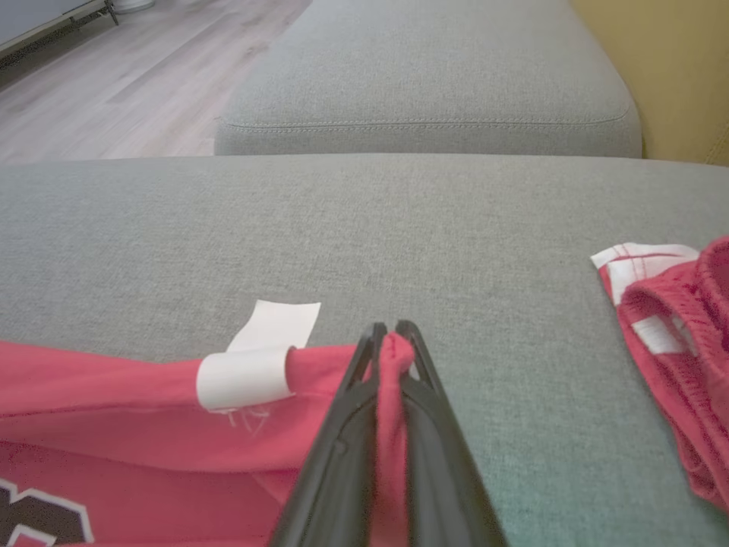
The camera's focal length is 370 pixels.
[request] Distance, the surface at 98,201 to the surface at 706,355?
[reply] 15.4 inches
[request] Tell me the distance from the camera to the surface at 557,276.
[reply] 7.9 inches
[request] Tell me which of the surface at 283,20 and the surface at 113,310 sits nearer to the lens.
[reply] the surface at 113,310
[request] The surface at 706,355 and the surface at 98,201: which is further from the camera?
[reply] the surface at 98,201
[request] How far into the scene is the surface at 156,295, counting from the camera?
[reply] 8.6 inches
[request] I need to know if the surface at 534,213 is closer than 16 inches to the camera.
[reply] yes
